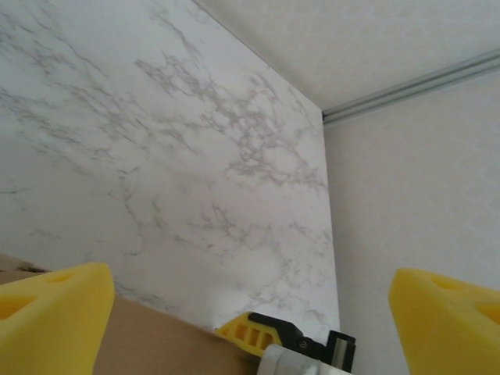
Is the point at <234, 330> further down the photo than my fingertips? Yes.
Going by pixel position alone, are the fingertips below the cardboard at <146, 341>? No.
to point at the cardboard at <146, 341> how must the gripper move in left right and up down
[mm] 56 millimeters left and 79 millimeters down, roughly.
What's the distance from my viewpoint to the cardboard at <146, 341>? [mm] Roughly 162 millimeters.
